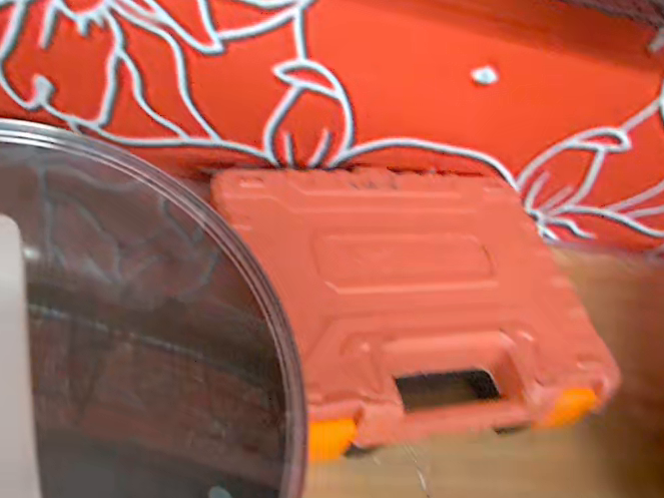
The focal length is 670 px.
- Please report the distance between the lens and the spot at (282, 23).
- 18.5in
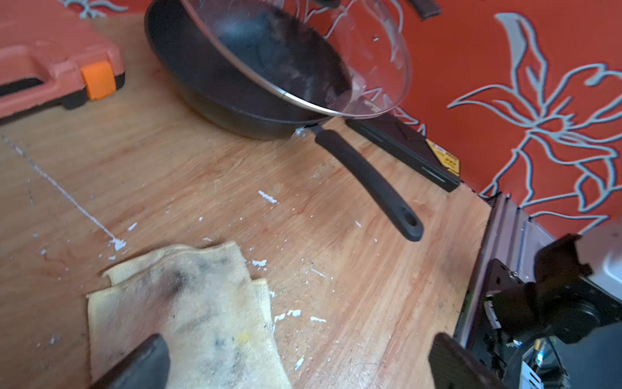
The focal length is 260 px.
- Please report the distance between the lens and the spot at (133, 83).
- 14.8in
